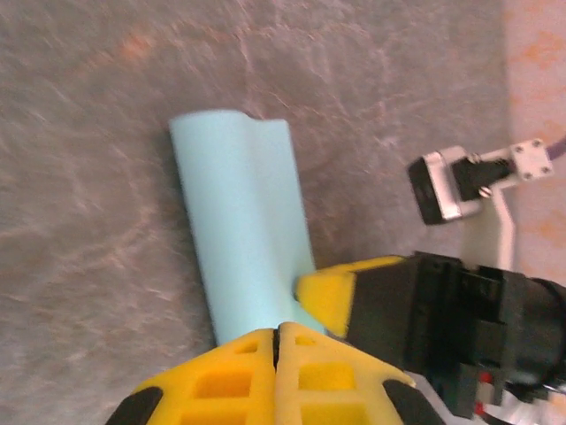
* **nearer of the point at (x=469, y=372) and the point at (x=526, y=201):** point at (x=469, y=372)
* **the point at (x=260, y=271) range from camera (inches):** 7
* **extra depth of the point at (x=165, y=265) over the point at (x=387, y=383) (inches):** 4
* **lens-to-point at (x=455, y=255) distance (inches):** 14
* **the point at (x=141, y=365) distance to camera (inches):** 6
